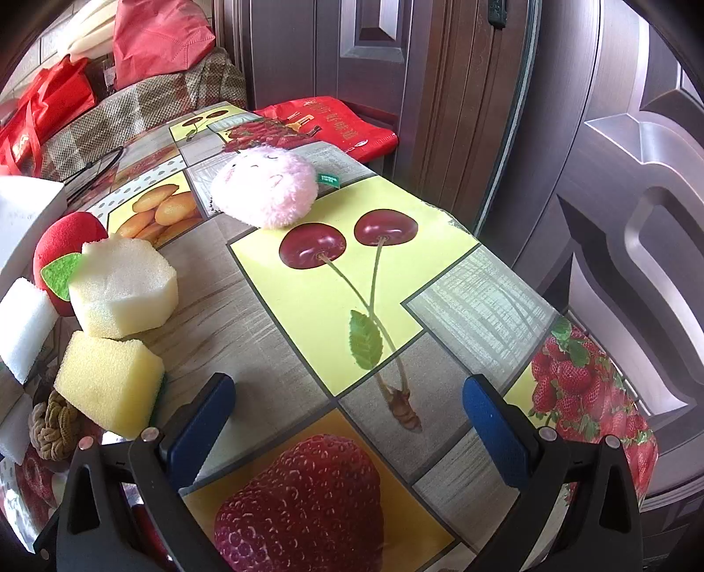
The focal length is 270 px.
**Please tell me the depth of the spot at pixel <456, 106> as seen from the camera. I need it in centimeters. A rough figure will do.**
Around 23 centimeters

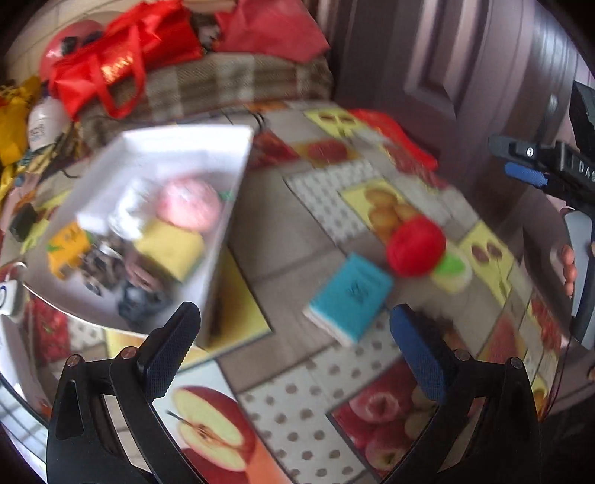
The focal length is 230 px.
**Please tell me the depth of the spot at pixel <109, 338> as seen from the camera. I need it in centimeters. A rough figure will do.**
Around 15 centimeters

